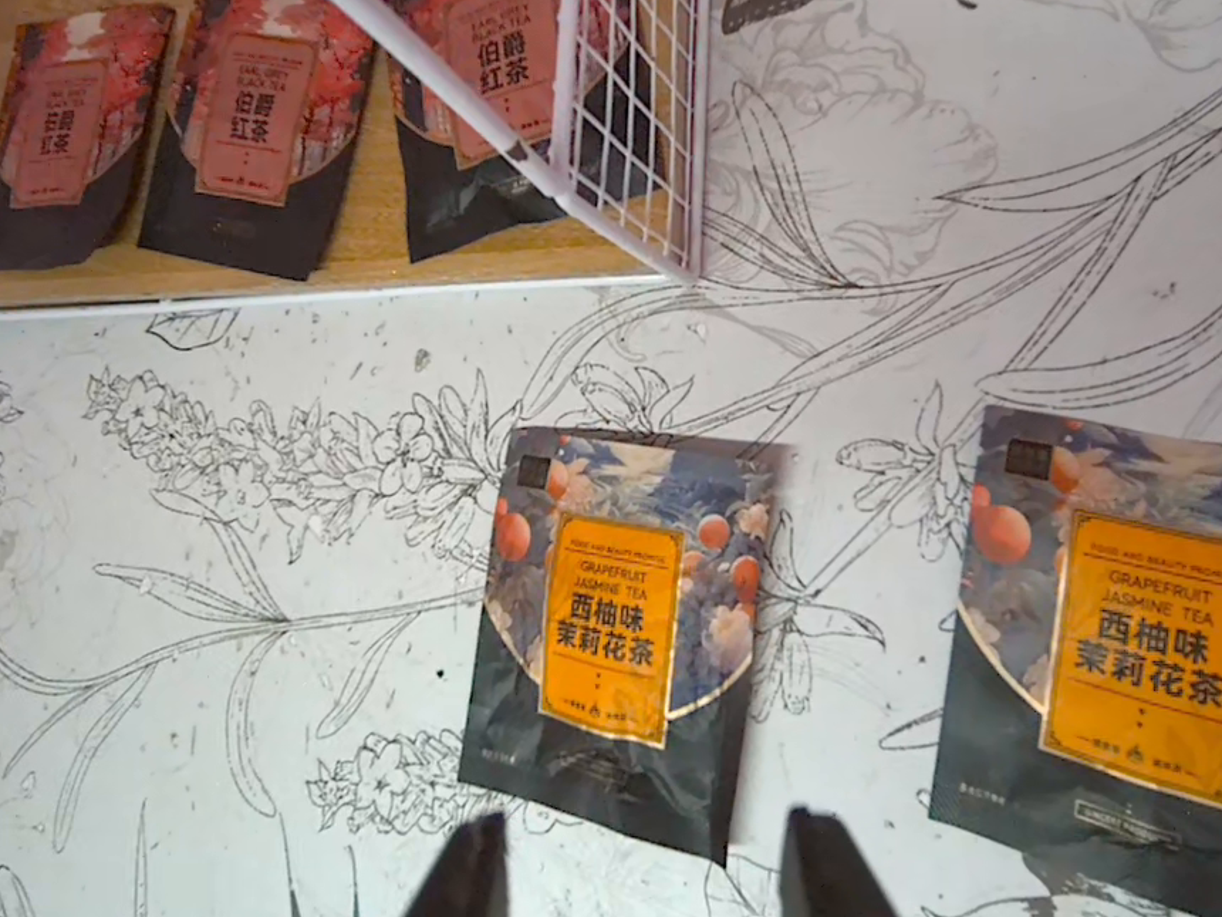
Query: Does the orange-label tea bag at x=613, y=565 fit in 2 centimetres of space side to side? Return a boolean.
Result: false
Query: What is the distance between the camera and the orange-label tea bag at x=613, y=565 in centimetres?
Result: 25.2 centimetres
